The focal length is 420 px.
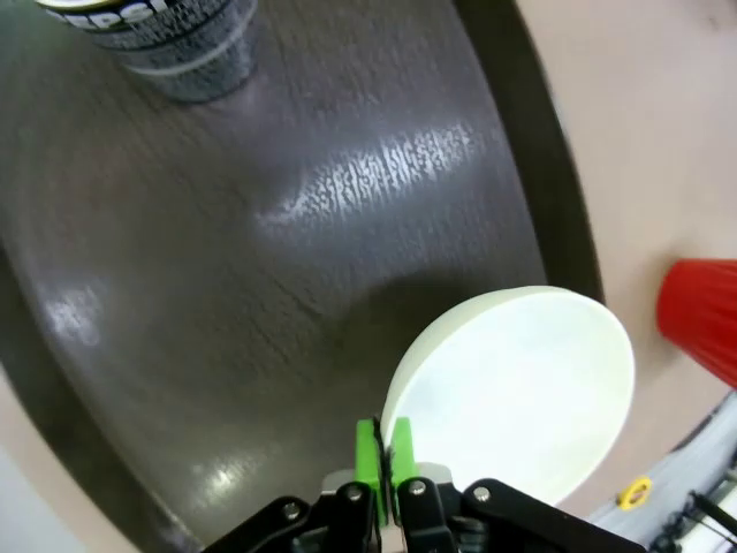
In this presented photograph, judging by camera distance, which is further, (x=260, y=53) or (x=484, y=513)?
(x=260, y=53)

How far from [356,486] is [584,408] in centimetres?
11.9

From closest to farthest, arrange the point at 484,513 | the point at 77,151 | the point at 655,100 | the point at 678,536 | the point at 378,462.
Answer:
the point at 484,513 → the point at 378,462 → the point at 77,151 → the point at 655,100 → the point at 678,536

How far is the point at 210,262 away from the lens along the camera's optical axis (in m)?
0.172

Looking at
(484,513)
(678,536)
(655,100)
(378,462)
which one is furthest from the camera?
(678,536)

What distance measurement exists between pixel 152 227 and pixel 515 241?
0.598ft

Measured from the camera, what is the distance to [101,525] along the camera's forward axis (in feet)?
0.583

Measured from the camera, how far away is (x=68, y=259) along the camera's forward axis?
15.2 cm

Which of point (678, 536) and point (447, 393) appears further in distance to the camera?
point (678, 536)

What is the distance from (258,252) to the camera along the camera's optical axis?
177 millimetres

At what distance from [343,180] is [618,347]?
0.451ft

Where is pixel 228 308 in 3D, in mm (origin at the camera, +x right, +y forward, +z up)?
(-58, 179, -10)

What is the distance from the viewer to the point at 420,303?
0.208 meters

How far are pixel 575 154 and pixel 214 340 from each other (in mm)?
229

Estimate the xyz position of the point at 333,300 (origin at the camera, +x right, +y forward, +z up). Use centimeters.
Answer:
(-1.2, 19.2, -0.7)

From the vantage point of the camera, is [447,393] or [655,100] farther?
[655,100]

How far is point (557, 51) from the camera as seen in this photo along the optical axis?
0.666ft

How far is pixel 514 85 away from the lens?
196 mm

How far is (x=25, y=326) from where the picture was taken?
150mm

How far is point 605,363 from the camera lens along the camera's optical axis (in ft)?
0.503

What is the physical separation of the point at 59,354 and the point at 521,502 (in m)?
0.195

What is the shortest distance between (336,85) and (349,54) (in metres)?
0.016

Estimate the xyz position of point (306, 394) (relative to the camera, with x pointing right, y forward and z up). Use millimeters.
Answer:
(-26, 202, -54)
